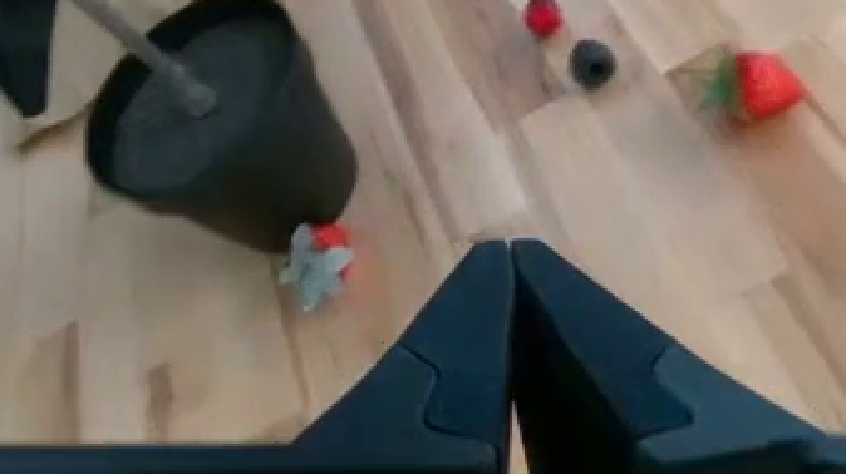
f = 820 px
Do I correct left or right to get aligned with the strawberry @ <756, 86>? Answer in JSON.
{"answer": "right"}
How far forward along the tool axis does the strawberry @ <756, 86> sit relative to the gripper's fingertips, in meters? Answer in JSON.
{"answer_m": 0.236}
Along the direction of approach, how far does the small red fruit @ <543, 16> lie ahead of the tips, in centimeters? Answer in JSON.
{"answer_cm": 33.7}
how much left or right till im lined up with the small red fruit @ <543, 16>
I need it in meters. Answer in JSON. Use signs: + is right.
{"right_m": 0.043}
